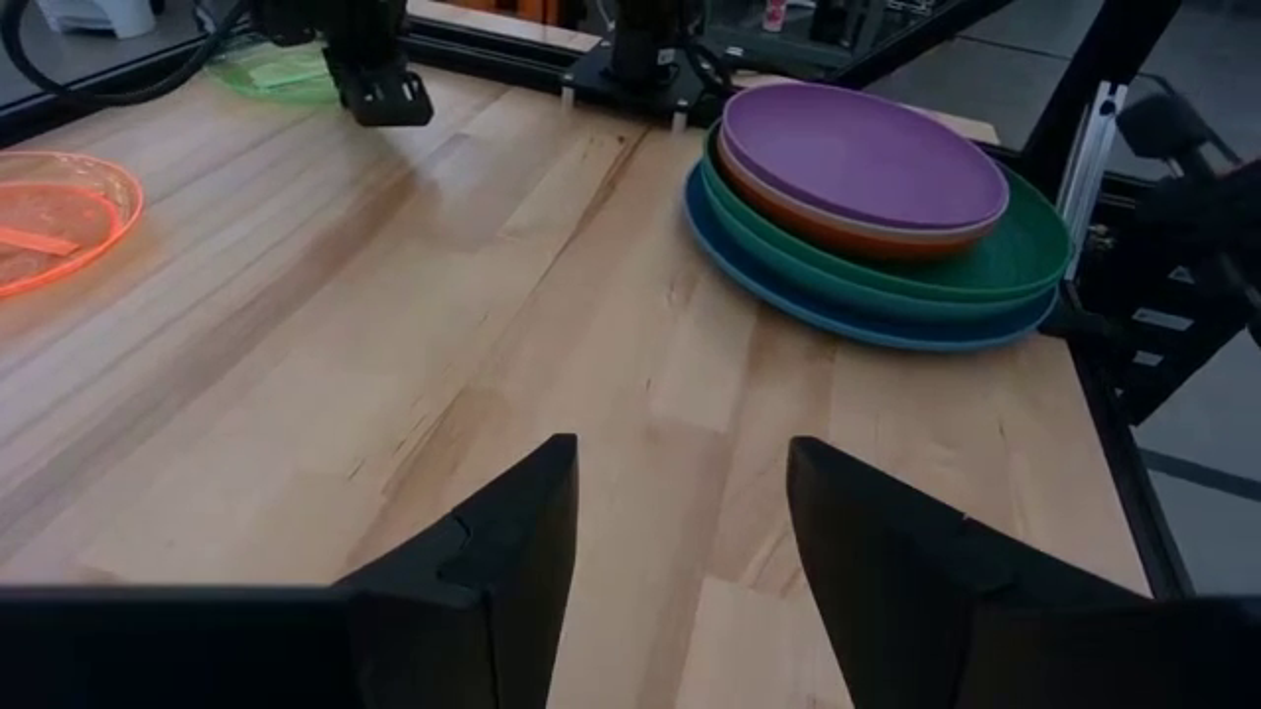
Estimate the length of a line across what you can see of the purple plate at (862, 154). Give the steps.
Real span: about 18.0 cm
Edges: (726, 119), (1007, 199)
Span in pixels = sqrt((1007 - 726)^2 + (199 - 119)^2) = 292 px
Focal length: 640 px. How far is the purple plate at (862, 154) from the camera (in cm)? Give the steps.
Depth = focal length * real span / span in pixels = 640 * 18.0 / 292 = 39.5 cm
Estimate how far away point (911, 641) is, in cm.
6.9
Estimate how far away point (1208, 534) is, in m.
1.429
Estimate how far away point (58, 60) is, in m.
2.700
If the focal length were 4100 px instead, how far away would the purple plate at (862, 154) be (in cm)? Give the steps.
Depth = focal length * real span / span in pixels = 4100 * 18.0 / 292 = 252.7 cm
